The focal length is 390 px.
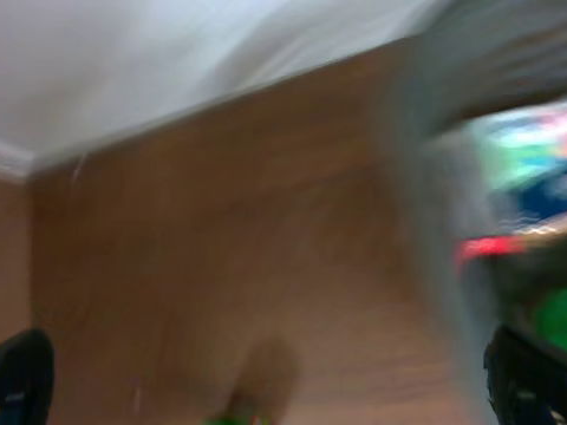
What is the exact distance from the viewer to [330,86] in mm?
508

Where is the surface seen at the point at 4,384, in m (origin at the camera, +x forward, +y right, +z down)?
(0.078, -0.057, 0.035)

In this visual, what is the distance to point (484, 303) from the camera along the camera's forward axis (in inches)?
15.85

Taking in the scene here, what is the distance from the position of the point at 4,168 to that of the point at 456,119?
0.682 m

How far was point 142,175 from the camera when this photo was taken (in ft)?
1.934

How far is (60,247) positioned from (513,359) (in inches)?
26.56

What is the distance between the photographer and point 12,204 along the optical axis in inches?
24.83

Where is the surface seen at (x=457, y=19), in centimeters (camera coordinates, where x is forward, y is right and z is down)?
(46.4, 21.5, -23.8)

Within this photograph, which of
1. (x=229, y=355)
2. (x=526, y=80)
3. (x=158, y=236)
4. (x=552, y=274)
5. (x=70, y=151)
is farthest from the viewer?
(x=70, y=151)

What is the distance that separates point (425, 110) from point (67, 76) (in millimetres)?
428

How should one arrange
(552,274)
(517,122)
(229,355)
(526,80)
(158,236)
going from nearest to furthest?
(517,122), (552,274), (526,80), (229,355), (158,236)

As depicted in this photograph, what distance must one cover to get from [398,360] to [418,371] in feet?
0.076

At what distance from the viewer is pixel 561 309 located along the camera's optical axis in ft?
1.184

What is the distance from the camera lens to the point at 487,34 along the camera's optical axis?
17.67 inches

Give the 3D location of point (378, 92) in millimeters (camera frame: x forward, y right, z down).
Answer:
(484, 121, -152)

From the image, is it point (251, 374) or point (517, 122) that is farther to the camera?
point (251, 374)

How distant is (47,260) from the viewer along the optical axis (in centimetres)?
62.4

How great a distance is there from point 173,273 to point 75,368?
8.44 inches

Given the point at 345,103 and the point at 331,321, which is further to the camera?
the point at 345,103

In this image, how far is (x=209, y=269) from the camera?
1.713 feet

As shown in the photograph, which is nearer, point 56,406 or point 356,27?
point 356,27

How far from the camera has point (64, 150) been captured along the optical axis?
2.040 feet

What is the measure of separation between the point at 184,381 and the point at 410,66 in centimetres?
50.0
